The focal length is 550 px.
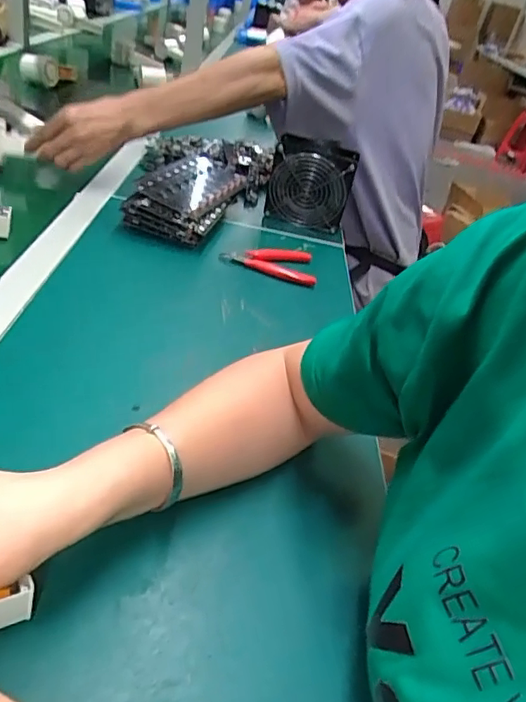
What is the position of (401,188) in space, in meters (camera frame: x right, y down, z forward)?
(0.264, -0.310, 1.058)

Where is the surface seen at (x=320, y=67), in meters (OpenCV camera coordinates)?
(0.086, -0.423, 0.827)

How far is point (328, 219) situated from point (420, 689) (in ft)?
2.332

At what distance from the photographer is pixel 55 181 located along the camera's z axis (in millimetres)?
831

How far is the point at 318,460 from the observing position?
450mm

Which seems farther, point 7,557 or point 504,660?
point 7,557

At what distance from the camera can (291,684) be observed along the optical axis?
31.0cm

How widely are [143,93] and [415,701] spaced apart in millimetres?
754

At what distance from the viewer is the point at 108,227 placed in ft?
2.282

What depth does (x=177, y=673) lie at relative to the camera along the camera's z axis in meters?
0.306

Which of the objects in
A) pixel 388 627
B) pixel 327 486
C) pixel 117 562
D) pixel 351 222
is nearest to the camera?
pixel 388 627

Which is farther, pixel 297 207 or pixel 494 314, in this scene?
pixel 297 207

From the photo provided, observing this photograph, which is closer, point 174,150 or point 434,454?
point 434,454

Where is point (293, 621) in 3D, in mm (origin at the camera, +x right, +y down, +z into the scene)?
(19, 165, 338)

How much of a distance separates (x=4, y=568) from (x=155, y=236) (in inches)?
19.82

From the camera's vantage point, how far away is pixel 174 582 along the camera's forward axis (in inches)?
13.66

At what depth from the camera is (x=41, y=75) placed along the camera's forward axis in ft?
3.987

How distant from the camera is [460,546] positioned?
9.10 inches

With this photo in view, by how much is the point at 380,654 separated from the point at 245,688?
10.5cm

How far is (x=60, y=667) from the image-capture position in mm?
295

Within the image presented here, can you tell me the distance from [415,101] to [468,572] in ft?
3.170

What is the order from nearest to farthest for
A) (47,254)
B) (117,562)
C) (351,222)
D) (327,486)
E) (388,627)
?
(388,627)
(117,562)
(327,486)
(47,254)
(351,222)

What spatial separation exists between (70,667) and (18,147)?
2.372 ft
